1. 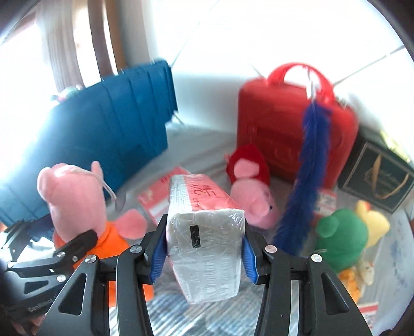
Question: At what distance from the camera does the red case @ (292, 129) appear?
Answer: About 27.8 cm.

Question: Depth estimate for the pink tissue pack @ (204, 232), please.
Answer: It's 8.8 cm away.

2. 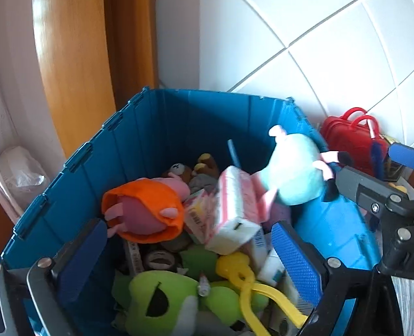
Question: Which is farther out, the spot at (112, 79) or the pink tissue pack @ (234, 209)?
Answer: My answer is the spot at (112, 79).

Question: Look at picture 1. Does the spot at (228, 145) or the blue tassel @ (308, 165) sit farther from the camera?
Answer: The spot at (228, 145).

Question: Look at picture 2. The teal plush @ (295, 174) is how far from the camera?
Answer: Somewhere near 26.6 cm.

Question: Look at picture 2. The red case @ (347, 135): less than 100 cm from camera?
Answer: yes

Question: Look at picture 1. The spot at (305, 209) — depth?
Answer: Around 22.4 cm.

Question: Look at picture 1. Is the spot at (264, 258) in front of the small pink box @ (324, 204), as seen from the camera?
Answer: yes

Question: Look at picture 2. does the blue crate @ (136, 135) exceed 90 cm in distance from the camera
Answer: no

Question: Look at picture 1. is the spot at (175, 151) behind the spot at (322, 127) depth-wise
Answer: yes

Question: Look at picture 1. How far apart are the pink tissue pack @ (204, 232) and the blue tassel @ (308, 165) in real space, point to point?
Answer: Around 22.5 cm, point to point.

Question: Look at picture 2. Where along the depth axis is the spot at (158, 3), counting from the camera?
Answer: Its depth is about 46.4 cm.

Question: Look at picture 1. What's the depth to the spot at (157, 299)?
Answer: Looks like 21.4 cm.

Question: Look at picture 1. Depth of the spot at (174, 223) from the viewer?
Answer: 8.6 cm, roughly.

